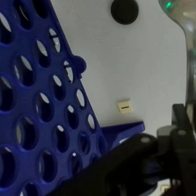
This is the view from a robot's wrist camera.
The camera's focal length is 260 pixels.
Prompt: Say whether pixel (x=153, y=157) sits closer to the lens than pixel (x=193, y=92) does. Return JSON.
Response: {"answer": true}

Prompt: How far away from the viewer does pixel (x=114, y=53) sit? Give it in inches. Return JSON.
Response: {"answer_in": 12.7}

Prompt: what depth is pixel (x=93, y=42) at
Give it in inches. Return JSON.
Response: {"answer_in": 12.7}

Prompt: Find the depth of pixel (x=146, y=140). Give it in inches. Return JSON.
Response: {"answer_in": 4.6}

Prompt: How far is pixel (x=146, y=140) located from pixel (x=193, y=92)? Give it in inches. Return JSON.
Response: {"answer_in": 2.2}

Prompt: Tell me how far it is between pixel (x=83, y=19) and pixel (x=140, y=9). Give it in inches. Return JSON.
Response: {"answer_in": 2.7}

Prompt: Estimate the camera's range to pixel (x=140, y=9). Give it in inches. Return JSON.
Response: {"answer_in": 11.3}

